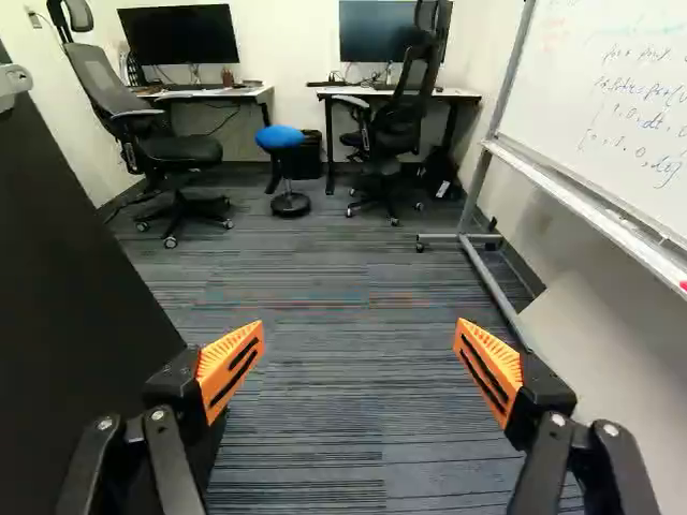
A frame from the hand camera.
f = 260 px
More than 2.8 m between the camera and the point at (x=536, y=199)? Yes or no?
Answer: no
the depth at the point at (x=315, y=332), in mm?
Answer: I'd say 1196 mm.
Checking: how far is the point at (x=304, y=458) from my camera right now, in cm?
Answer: I'd say 82.2 cm.
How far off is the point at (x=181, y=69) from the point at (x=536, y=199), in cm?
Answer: It comes to 288.9 cm.
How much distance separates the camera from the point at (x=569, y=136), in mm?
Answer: Close to 816 mm.
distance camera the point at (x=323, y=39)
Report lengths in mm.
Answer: About 2056 mm from the camera.
